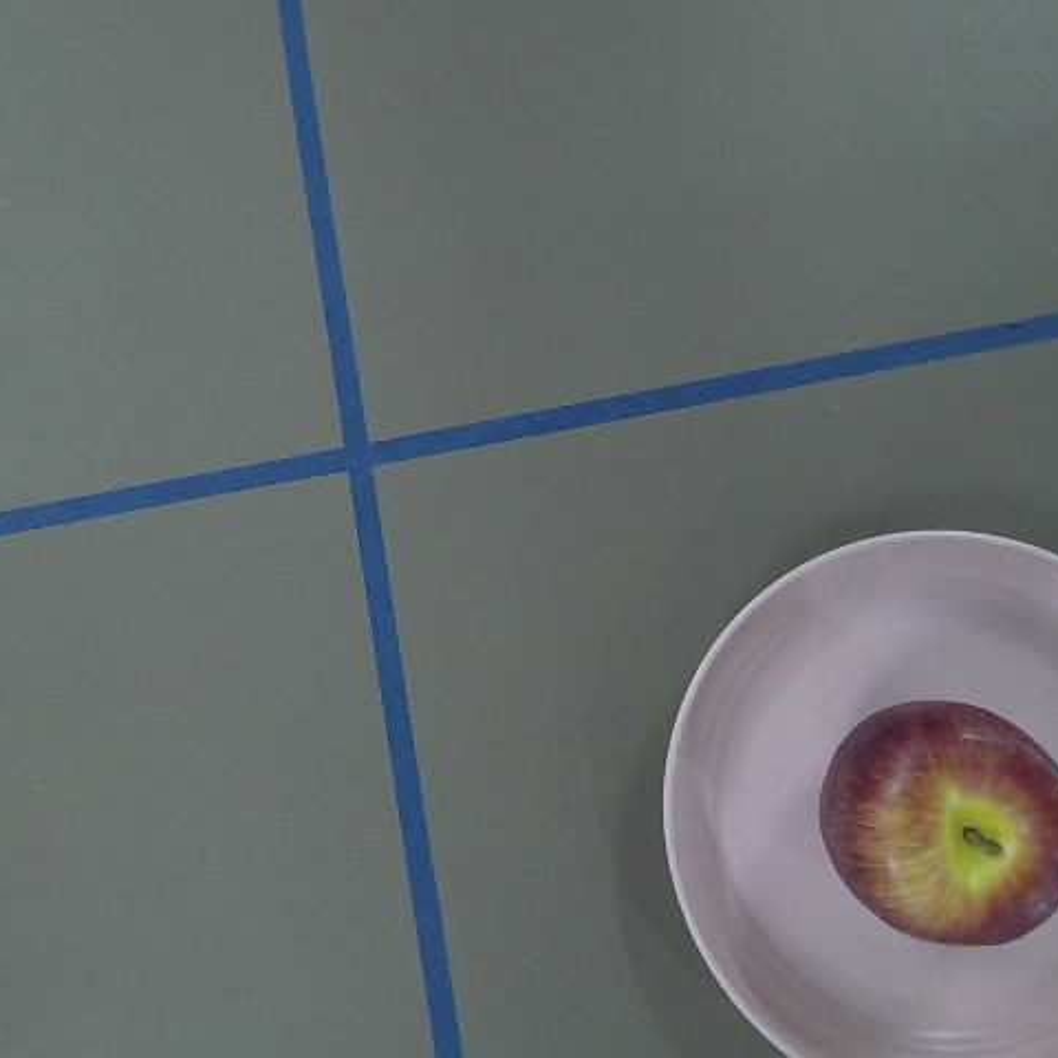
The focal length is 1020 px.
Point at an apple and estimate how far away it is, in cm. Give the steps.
Pixel: (951, 816)
Opposite edges: (866, 906), (1033, 739)
Size in pixels = sqrt((1033 - 866)**2 + (906 - 739)**2) = 236 px
True size ~ 7.4 cm
Distance = focal length * true size / size in pixels = 1020 * 7.4 / 236 = 32.0 cm
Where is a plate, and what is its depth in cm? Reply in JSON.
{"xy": [990, 622], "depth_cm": 38.4}
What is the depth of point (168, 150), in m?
0.449
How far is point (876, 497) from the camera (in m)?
0.403
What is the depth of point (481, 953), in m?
0.387
